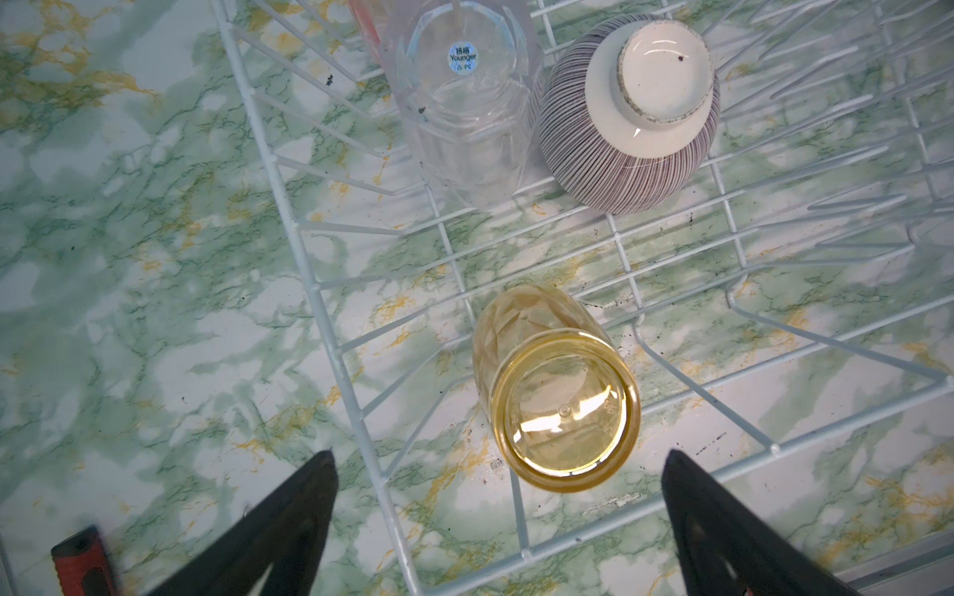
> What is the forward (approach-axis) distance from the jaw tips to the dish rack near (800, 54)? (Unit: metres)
approx. 0.237 metres
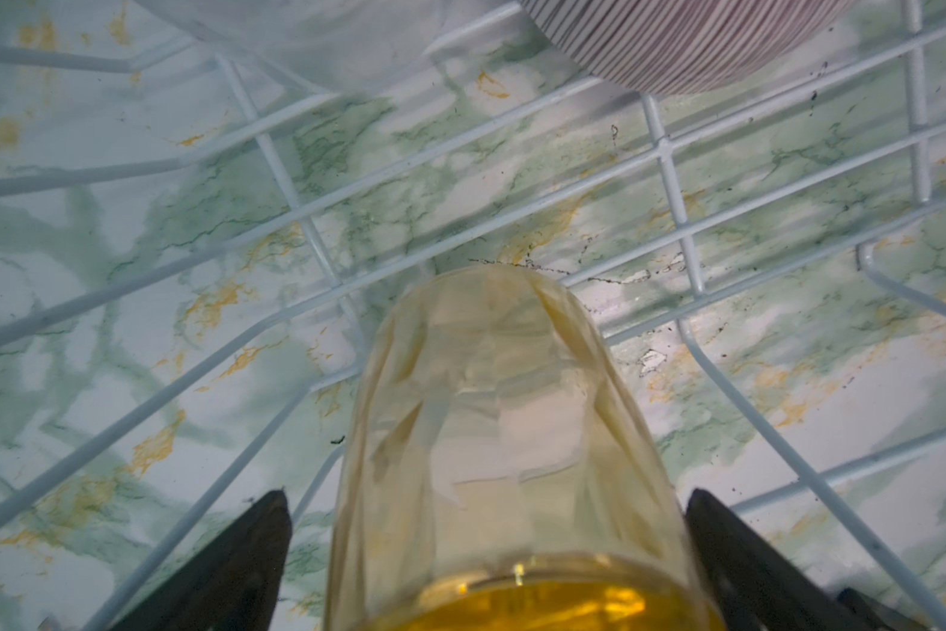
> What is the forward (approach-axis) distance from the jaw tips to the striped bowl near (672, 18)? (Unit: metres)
approx. 0.041 metres
